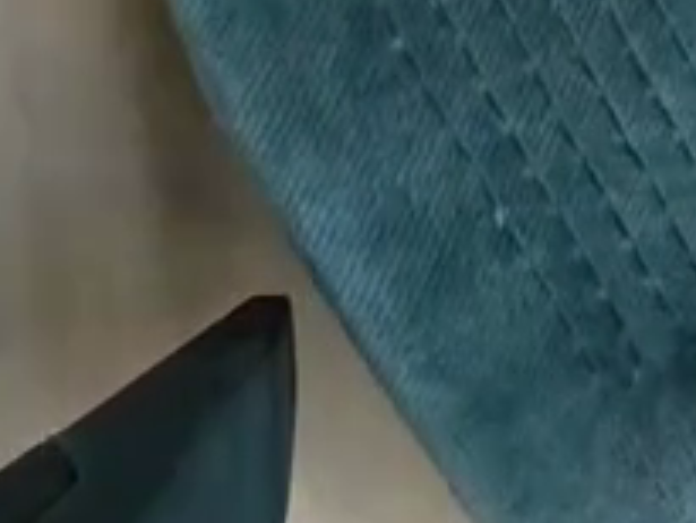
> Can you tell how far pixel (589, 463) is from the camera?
Looks like 0.113m.
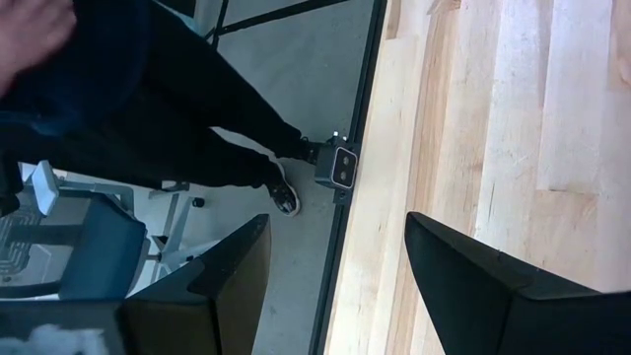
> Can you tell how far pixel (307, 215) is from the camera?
Looks like 1.221m.
